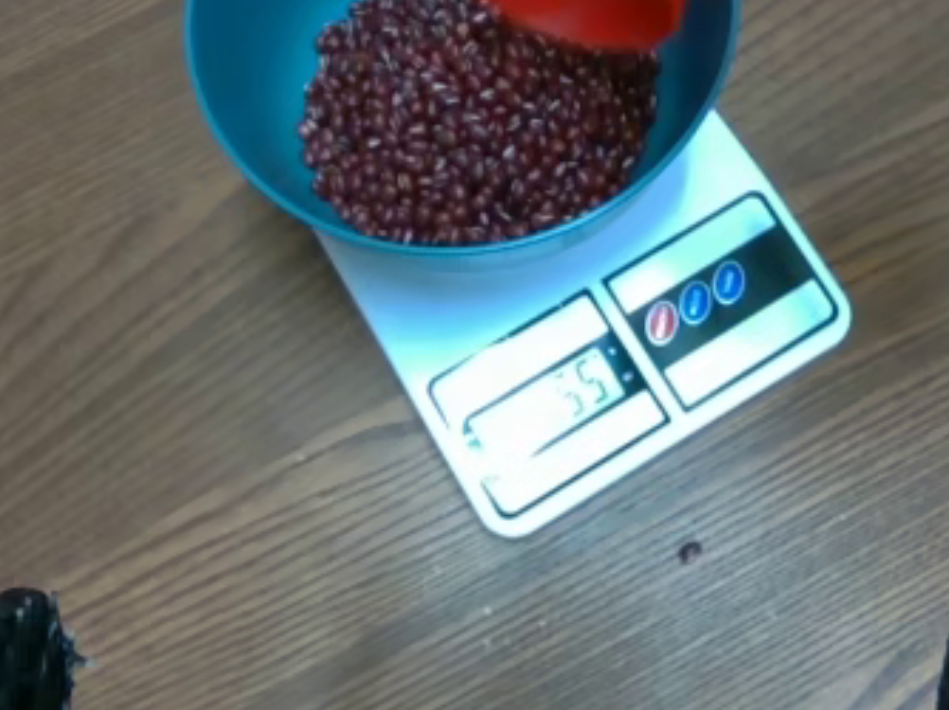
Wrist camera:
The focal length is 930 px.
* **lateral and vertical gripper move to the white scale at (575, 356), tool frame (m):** 0.021 right; 0.084 down
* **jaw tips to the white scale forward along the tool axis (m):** 0.217
